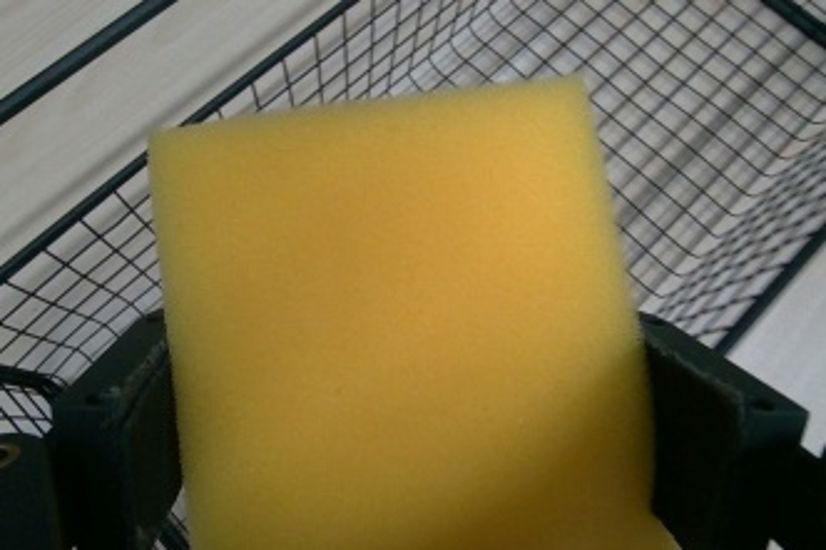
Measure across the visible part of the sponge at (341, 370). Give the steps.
Real size ~ 6.9 cm
Opposite edges: (178, 389), (638, 336)
Size in the image = sqrt((638 - 178)**2 + (389 - 336)**2) = 463 px
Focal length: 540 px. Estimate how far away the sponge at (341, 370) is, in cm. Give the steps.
Depth = focal length * real size / size in the image = 540 * 6.9 / 463 = 8.0 cm
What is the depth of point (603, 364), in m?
0.079
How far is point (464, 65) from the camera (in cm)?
24.7
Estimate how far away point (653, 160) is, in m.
0.238
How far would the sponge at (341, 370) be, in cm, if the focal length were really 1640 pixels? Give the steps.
Depth = focal length * real size / size in the image = 1640 * 6.9 / 463 = 24.4 cm
